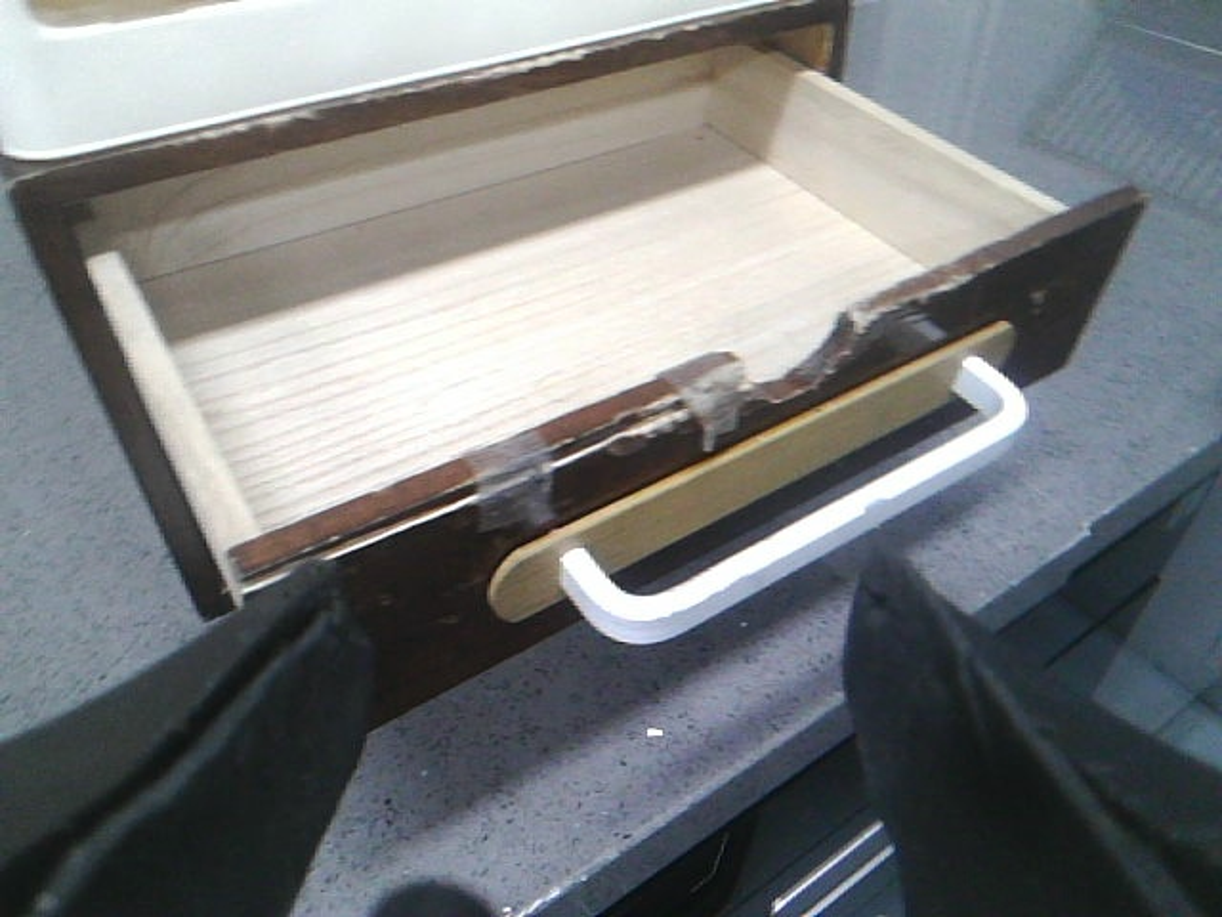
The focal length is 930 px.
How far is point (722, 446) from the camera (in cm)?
25.9
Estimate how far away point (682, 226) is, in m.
0.43
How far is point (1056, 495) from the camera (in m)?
0.46
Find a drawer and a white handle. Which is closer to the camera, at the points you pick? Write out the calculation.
Drawer: pixel (388, 352), depth ≈ 35.8 cm
White handle: pixel (631, 619), depth ≈ 23.3 cm
Depths: 23.3 < 35.8
Closer: white handle
